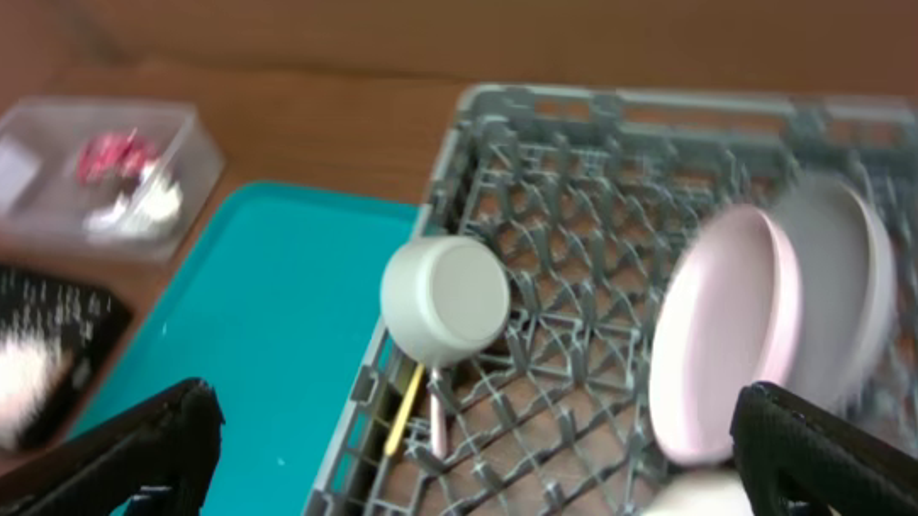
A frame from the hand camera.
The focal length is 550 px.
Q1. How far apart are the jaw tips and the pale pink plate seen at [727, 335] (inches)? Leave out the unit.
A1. 15.4

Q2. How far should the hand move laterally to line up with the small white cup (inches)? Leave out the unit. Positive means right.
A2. -1.1

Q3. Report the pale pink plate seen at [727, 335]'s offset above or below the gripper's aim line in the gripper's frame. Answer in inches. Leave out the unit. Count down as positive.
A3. 7.7

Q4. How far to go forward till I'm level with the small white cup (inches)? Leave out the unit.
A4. 12.4

